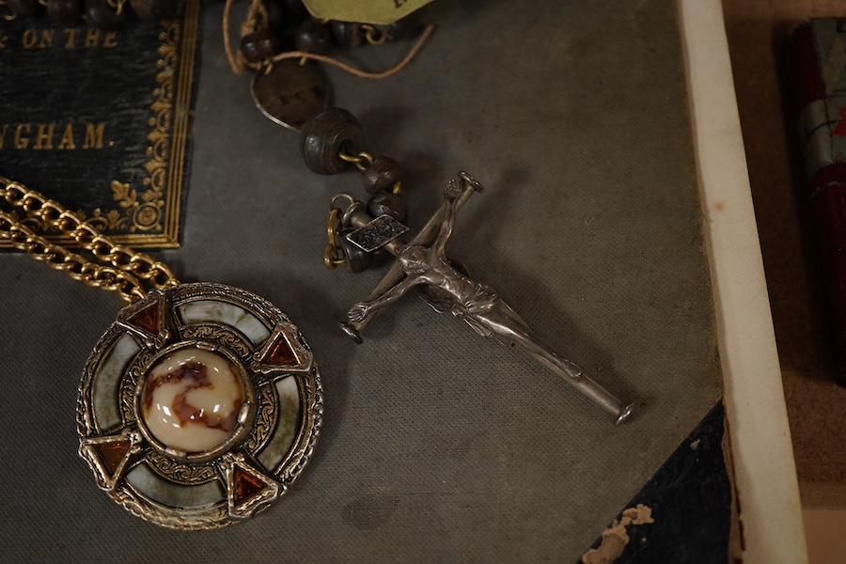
Physically, the silver crucifix is about three inches in length.
The width of the circular celtic pendant is two inches.
From the look of it, the silver crucifix is eight inches from the camera.
